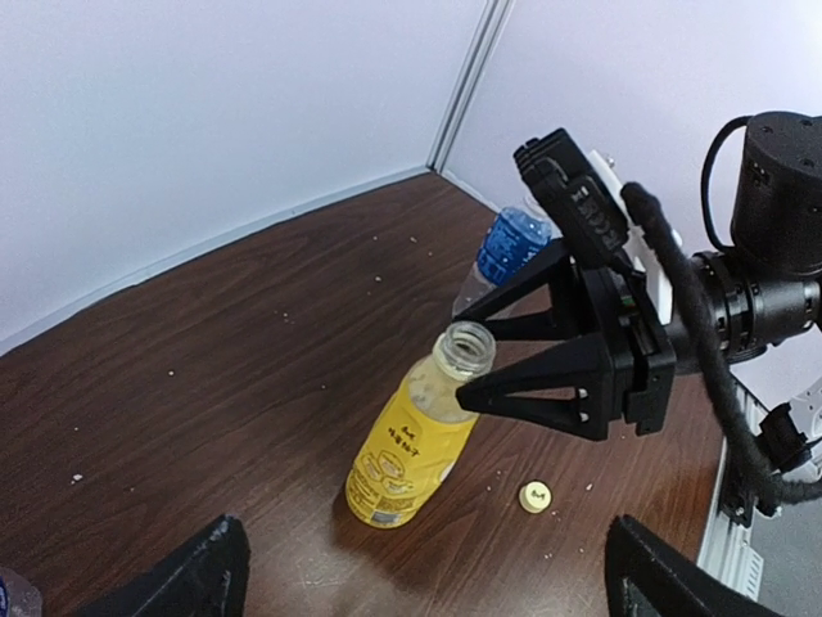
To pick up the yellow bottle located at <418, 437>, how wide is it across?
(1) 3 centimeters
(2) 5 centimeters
(2)

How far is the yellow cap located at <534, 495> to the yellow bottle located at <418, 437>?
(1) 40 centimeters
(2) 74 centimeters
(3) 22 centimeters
(3)

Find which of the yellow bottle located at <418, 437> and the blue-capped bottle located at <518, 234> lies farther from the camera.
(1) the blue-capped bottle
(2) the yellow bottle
(1)

